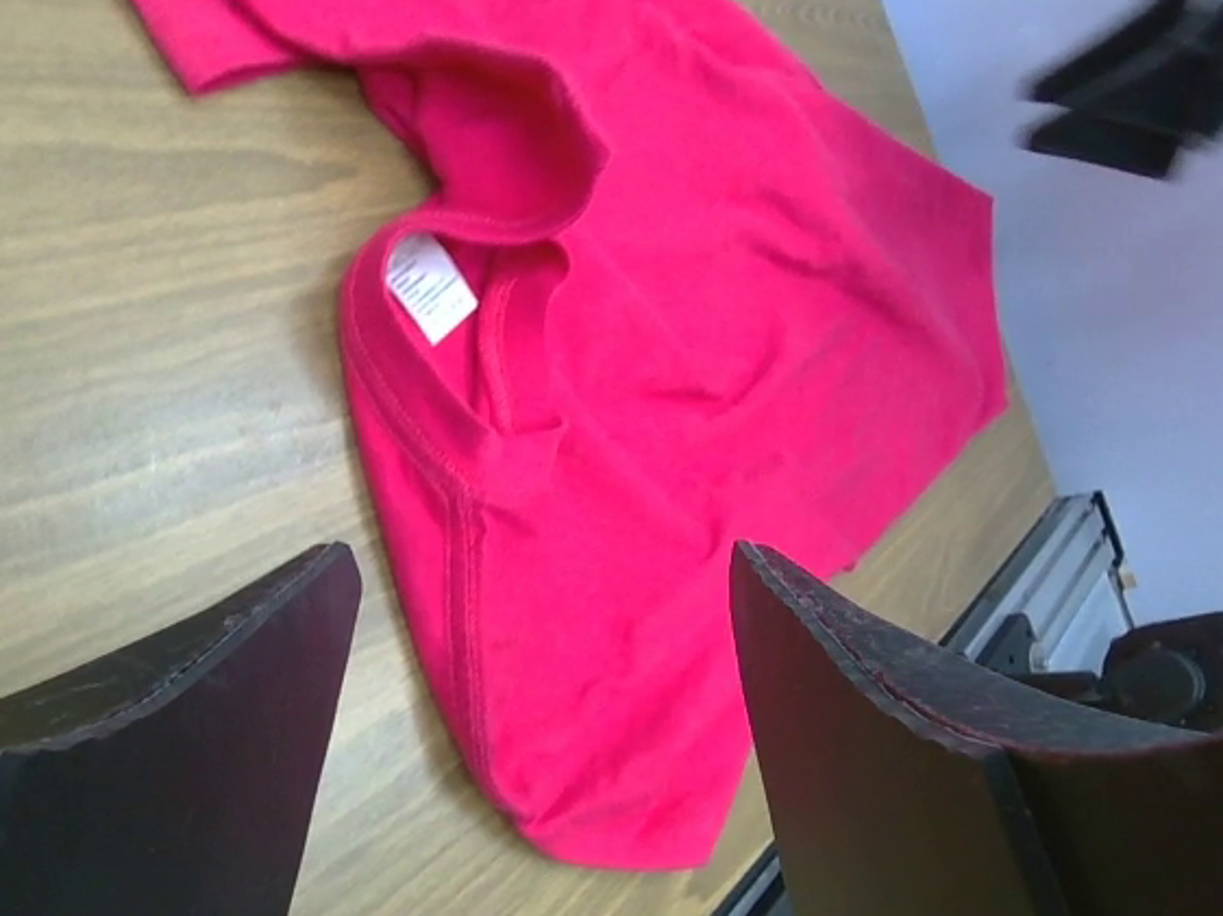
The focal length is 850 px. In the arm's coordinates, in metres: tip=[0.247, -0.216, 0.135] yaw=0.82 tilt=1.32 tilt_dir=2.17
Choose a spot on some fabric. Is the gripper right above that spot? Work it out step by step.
Fabric: at (727, 340)
Where the gripper would land: (261, 642)
Error right in the picture ≈ 0.203 m
Error up in the picture ≈ 0.162 m
Picture right, in the arm's axes = (cos(yaw), sin(yaw)) = (cos(0.82), sin(0.82)) = (0.682, 0.731)
Picture up, in the arm's axes = (-sin(yaw), cos(yaw)) = (-0.731, 0.682)
Move = error right × picture right + error up × picture up = 0.203 × (0.682, 0.731) + 0.162 × (-0.731, 0.682) = (0.020, 0.259) m
Target = tip + move = (0.247, -0.216) + (0.020, 0.259) = (0.267, 0.043) m
Length of the move = √(0.020² + 0.259²) = 0.260 m
Lined up (within 0.02 m)? 0.260 ≥ 0.02, so no
